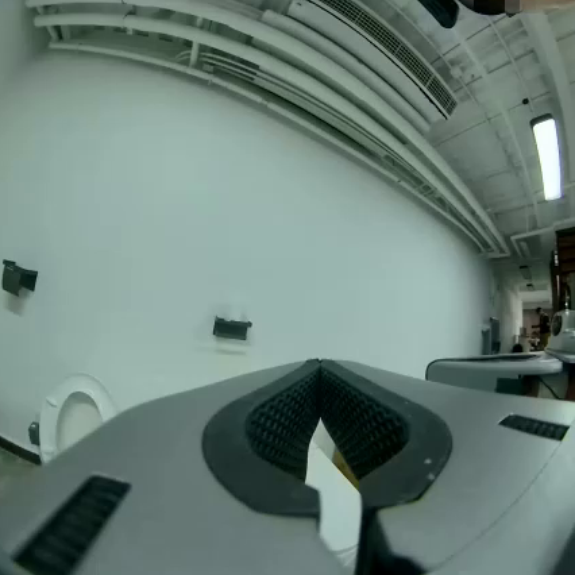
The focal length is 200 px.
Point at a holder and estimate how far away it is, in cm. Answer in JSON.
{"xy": [234, 327], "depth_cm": 96.9}
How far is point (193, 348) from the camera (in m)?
0.882
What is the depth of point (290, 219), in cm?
129.0
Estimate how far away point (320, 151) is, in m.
1.524
